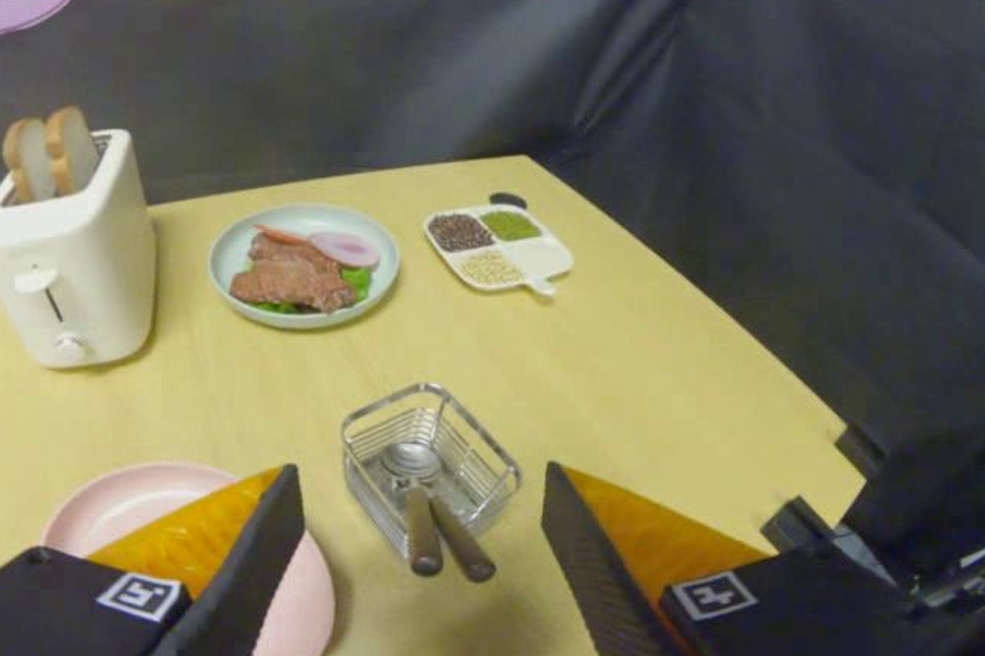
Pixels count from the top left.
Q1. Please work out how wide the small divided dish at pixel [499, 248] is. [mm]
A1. Around 173 mm across.

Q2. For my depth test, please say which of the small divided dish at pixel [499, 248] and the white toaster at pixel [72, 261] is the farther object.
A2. The small divided dish is more distant.

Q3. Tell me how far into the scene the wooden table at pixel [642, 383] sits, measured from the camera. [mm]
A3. Close to 452 mm.

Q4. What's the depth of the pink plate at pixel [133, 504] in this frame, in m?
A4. 0.266 m or so.

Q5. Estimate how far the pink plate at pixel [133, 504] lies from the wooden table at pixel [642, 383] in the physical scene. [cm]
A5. It's about 45.8 cm.

